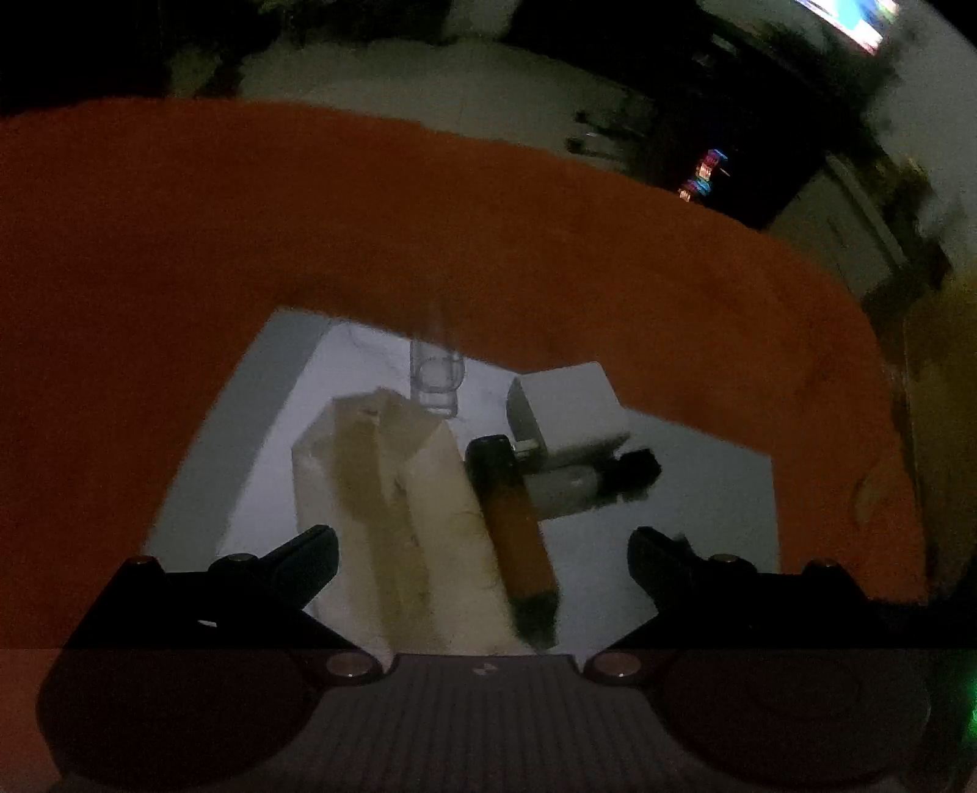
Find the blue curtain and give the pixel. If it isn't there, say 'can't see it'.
can't see it
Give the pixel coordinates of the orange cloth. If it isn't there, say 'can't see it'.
<305, 213>
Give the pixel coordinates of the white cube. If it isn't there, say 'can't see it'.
<567, 409>
